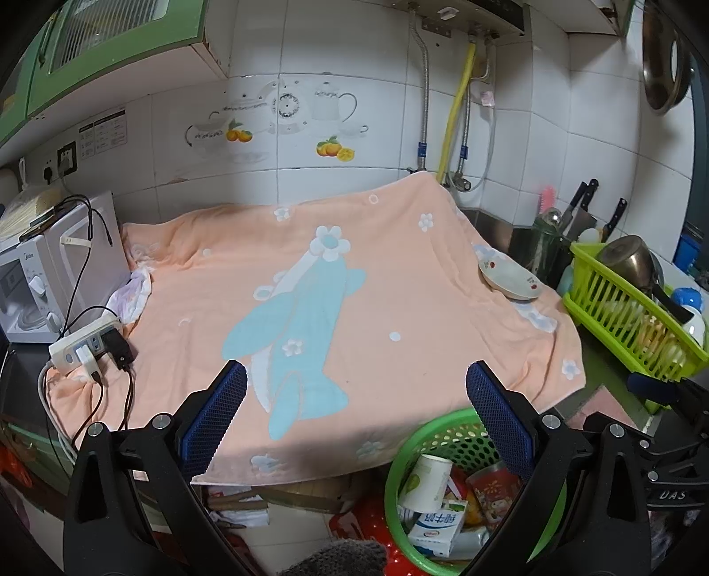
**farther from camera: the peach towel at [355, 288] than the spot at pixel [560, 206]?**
No.

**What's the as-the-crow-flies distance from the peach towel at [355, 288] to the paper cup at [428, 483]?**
40.3 cm.

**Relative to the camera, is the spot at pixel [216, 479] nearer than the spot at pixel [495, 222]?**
Yes.

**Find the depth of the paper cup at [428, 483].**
30.0 cm.

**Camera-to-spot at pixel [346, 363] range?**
39.9 cm.

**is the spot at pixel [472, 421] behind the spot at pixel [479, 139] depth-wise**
No.

